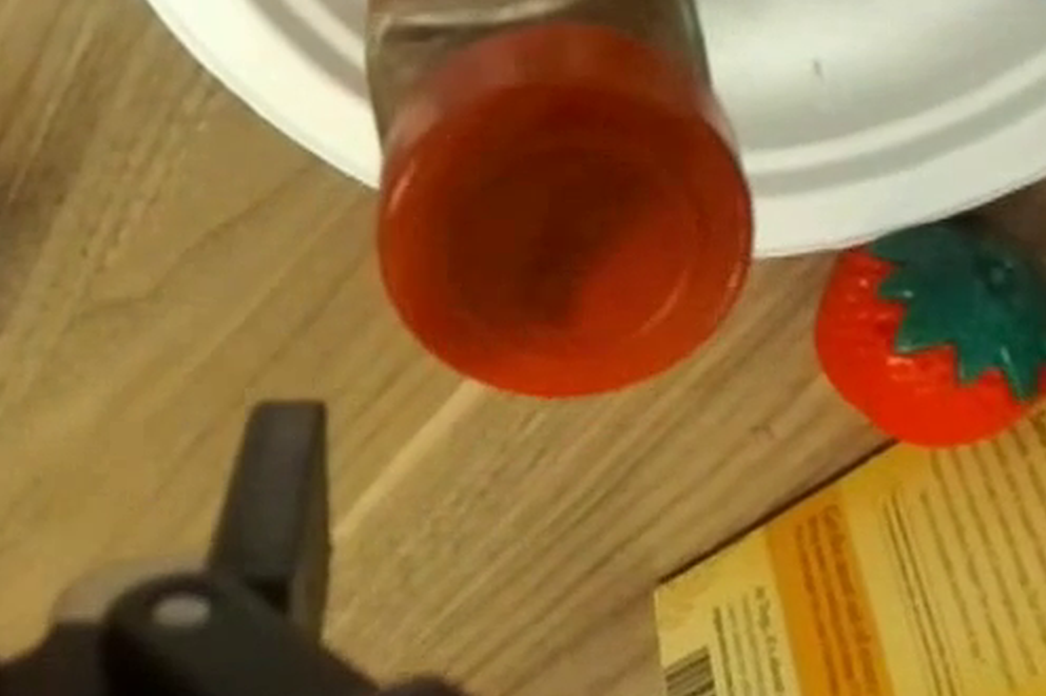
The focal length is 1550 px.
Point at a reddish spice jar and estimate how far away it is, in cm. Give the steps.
Location: (564, 186)
Edges: (383, 136), (705, 67)
Size in the image = √((705 − 383)² + (136 − 67)²) = 329 px
Physical size ≈ 3.8 cm
Depth = focal length × physical size ÷ size in the image = 1550 × 3.8 ÷ 329 = 17.9 cm
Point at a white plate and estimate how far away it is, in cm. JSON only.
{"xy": [920, 85], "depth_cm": 27.8}
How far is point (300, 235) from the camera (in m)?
0.311
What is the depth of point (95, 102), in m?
0.294
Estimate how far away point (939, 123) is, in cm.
27.7
